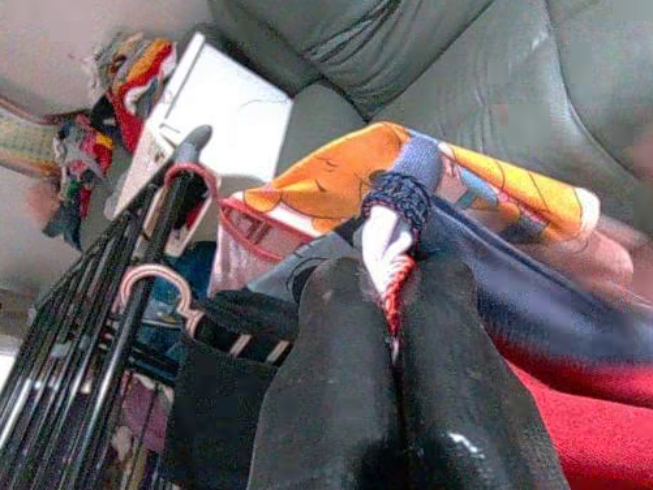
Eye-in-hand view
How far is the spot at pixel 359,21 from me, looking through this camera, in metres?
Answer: It's 1.152 metres away.
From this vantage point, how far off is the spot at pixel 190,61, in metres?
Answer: It's 1.252 metres away.
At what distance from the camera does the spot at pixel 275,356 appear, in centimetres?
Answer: It's 59.4 centimetres away.
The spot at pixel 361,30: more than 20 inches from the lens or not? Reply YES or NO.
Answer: YES
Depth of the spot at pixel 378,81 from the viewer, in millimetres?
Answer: The depth is 1202 millimetres.
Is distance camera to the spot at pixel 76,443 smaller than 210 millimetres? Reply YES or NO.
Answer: NO
